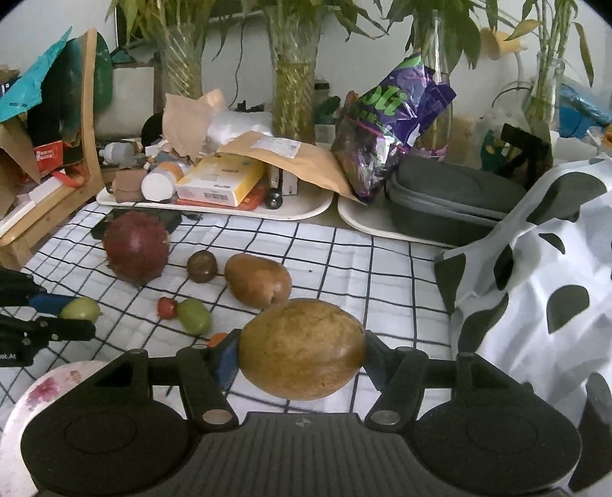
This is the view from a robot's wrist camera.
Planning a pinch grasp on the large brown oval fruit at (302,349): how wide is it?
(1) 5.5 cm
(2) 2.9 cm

(1) 5.5 cm

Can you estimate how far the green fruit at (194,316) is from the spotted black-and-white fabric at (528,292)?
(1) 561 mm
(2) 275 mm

(2) 275 mm

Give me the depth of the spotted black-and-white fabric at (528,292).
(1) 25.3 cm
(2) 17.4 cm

(2) 17.4 cm

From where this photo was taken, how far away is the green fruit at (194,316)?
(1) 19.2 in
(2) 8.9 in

(2) 8.9 in

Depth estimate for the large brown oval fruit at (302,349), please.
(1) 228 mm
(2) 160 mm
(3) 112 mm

(3) 112 mm

